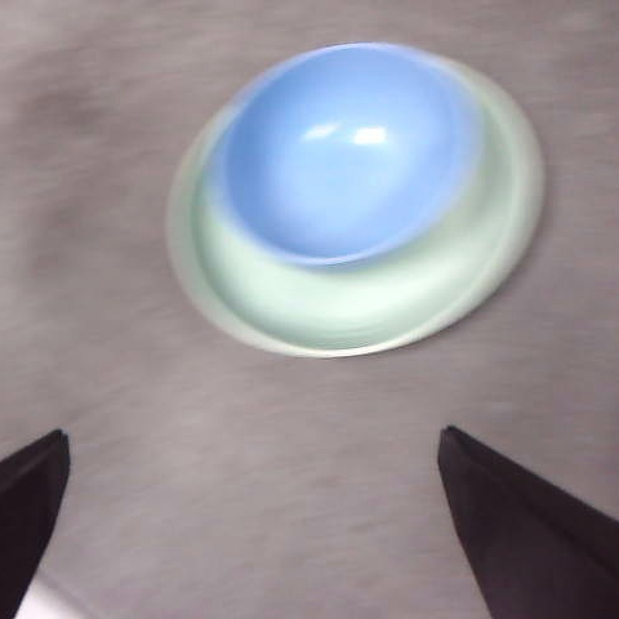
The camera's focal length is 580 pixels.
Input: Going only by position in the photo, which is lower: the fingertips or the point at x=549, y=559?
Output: the point at x=549, y=559
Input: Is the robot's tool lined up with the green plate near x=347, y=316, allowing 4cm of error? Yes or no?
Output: no
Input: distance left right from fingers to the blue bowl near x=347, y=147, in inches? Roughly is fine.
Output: 2in to the right
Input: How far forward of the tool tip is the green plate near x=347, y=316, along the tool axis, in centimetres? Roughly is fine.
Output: 20cm
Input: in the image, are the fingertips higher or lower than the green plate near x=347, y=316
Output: lower
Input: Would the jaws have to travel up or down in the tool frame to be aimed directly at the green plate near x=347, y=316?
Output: down
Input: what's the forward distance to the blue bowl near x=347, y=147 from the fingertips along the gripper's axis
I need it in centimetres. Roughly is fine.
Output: 28cm
